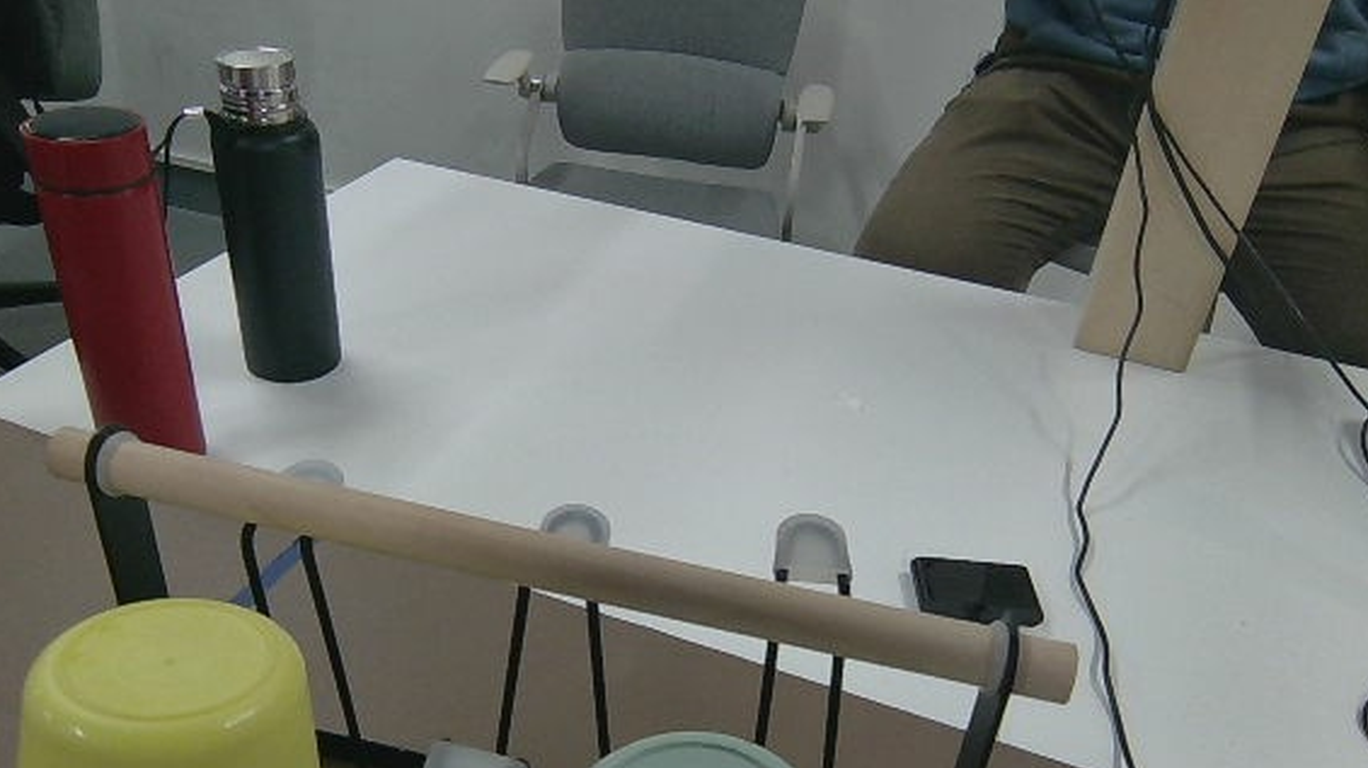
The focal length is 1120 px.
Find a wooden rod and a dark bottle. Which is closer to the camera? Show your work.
Wooden rod: pixel (947, 648), depth ≈ 24.6 cm
Dark bottle: pixel (265, 136), depth ≈ 73.2 cm
Depths: 24.6 < 73.2
Closer to the camera: wooden rod
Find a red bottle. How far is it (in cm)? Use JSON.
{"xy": [93, 168], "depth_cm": 60.1}
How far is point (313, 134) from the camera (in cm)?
76.1
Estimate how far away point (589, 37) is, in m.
2.058
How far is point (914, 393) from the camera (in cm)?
89.7
